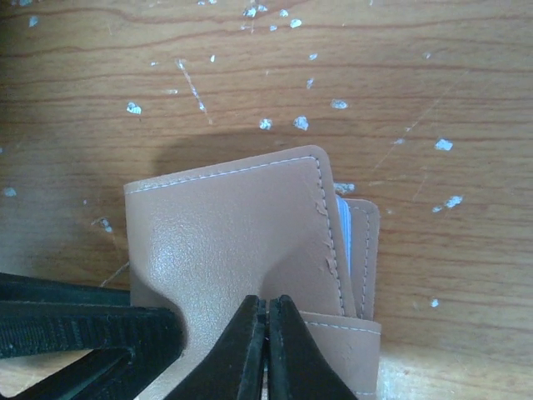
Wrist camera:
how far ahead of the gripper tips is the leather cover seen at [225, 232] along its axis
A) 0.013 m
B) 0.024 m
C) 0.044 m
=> A)
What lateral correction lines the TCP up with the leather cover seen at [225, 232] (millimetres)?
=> Left: 14 mm
